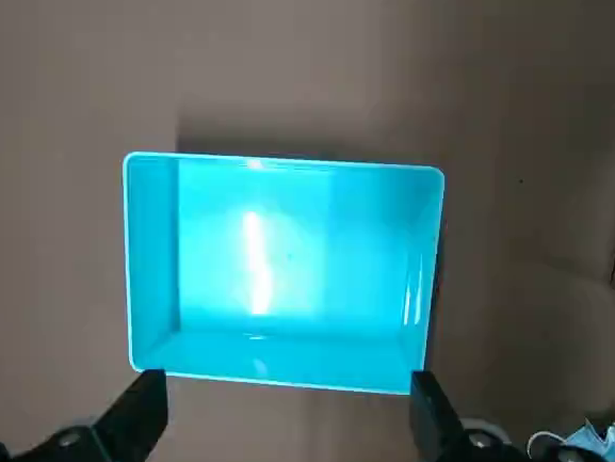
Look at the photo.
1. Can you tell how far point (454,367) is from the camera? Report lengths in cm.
53.4 centimetres
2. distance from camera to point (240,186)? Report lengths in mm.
519 millimetres
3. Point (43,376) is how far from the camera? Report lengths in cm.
57.9 centimetres
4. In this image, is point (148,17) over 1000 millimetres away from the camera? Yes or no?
no
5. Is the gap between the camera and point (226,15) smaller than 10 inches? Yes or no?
no
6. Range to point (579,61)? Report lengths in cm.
46.9 centimetres
